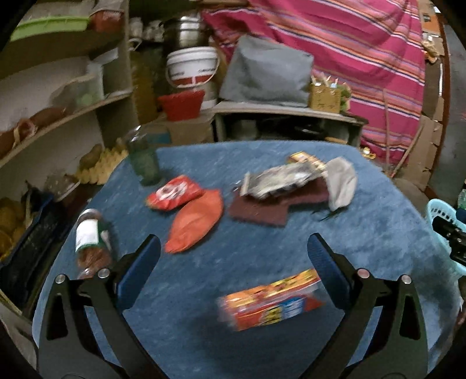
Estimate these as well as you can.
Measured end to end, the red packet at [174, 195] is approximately 9.6 centimeters.
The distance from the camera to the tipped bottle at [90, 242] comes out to 17.4 centimeters.
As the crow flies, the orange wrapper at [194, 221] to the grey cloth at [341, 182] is 23.2 centimeters.
